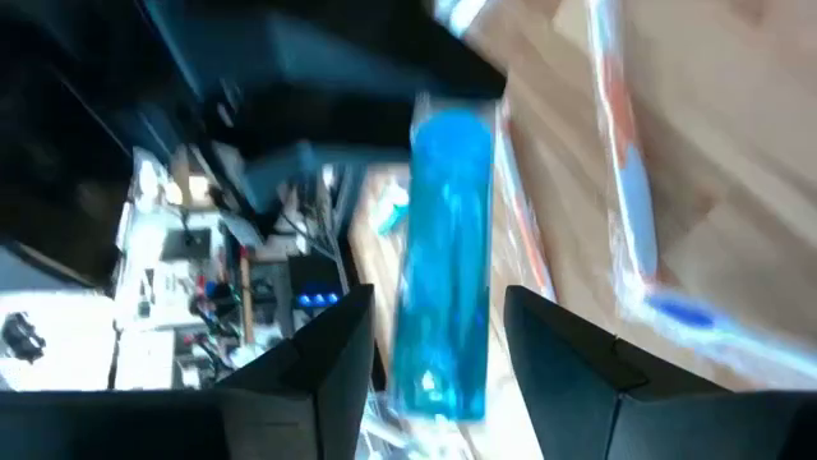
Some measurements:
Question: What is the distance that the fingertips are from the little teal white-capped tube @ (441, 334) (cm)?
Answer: 2.5 centimeters

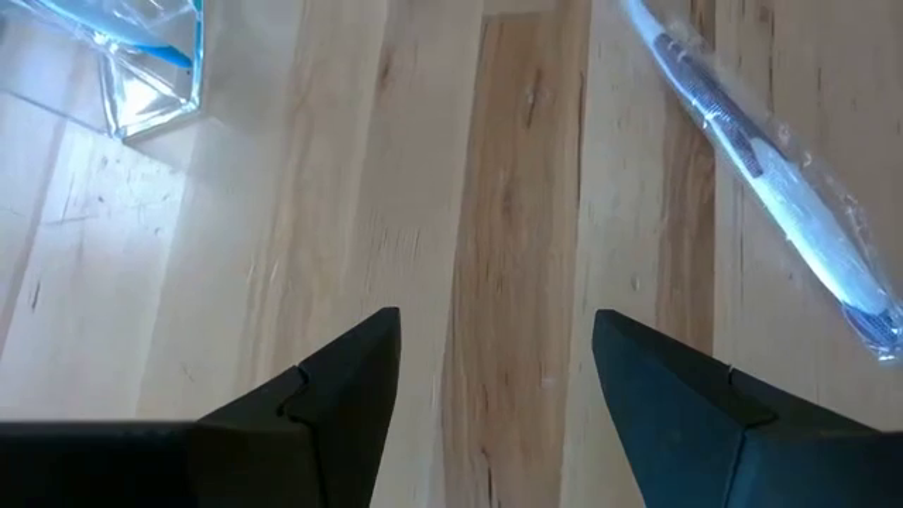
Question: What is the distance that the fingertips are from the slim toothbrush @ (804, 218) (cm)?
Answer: 10.3 centimeters

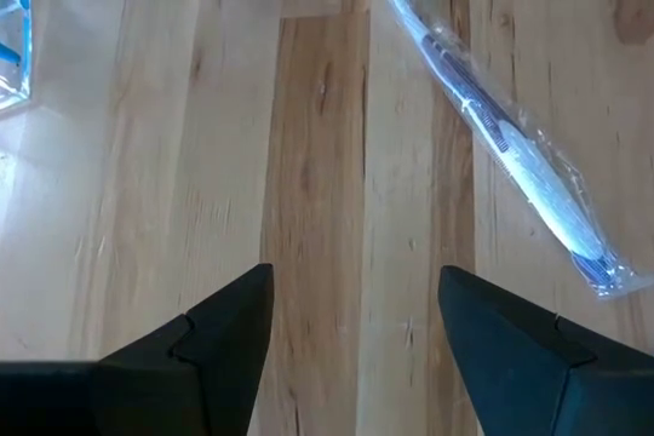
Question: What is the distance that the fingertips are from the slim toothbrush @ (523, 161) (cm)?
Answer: 8.7 centimeters

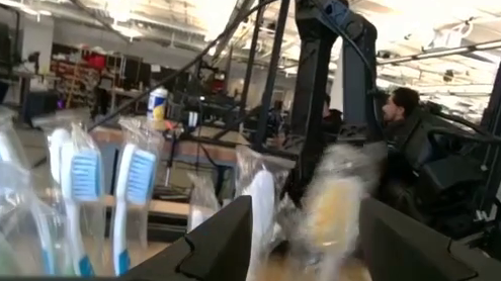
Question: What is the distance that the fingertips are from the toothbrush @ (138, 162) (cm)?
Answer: 9.9 centimeters

